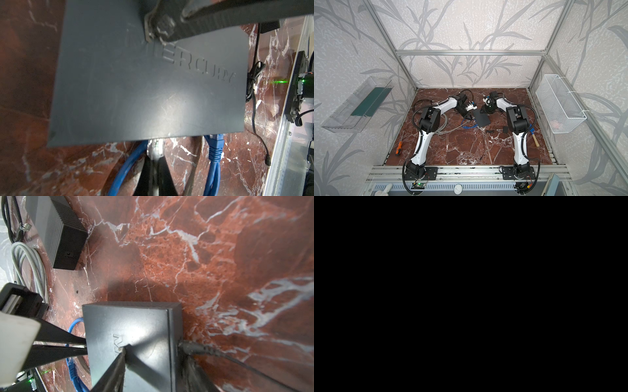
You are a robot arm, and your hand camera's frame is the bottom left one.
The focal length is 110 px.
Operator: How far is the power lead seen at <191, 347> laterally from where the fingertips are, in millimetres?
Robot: The side-to-side move that centers the gripper on the power lead seen at <191, 347> is 30 mm to the right.
